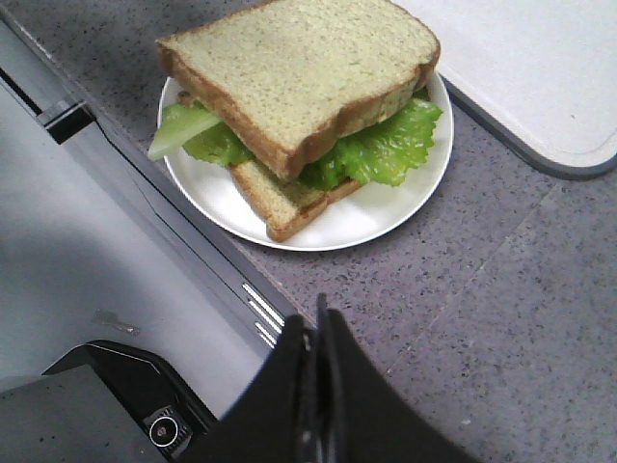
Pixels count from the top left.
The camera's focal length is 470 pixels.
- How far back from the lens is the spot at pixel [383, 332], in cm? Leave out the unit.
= 26.8
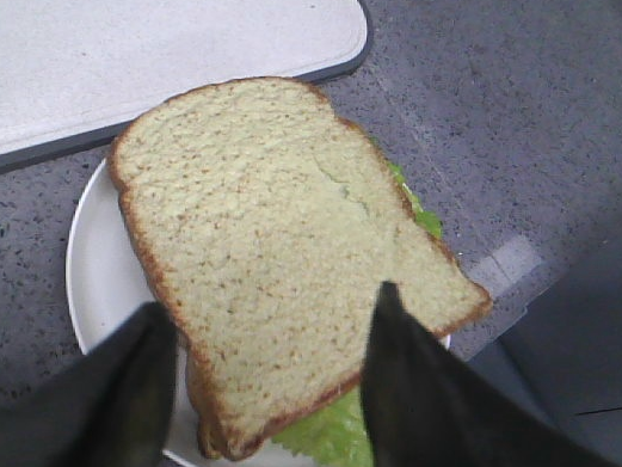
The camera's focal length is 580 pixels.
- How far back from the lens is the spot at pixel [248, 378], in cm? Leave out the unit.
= 20.0
